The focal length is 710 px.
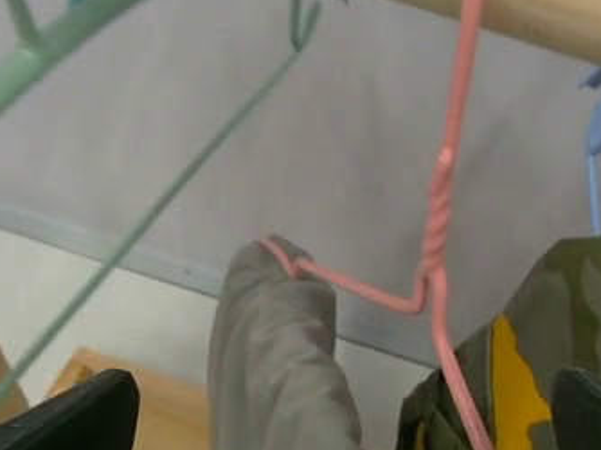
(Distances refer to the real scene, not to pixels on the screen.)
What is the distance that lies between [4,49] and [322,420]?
1.514 ft

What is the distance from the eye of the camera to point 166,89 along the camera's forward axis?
58.6 cm

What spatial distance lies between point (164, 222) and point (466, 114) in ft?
1.124

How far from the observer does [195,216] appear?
0.698 m

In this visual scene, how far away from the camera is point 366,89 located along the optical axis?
0.519 meters

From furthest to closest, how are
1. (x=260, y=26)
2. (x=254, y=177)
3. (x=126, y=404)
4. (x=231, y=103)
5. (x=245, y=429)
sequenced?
(x=254, y=177) → (x=231, y=103) → (x=260, y=26) → (x=245, y=429) → (x=126, y=404)

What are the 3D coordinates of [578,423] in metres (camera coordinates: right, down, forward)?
(0.053, 0.038, 0.127)

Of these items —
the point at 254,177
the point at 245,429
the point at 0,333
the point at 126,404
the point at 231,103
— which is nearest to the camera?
the point at 126,404

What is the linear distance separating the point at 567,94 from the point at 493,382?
0.220m

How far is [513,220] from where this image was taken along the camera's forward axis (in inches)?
22.17

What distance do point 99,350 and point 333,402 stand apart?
0.441 m

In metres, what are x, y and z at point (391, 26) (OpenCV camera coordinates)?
(0.061, -0.130, 0.474)

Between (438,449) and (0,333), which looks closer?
(438,449)

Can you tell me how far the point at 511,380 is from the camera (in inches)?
12.94

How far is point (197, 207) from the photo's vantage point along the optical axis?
68.8cm

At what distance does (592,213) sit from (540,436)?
0.264 metres

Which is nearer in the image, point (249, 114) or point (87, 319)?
point (249, 114)

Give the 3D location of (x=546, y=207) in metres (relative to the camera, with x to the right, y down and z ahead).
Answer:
(0.193, -0.013, 0.543)

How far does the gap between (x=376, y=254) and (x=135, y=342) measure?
0.837 ft

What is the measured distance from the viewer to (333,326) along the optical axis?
35.5 centimetres

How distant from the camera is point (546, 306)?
318 millimetres

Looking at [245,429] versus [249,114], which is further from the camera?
[249,114]

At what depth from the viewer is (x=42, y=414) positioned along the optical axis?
0.376 ft
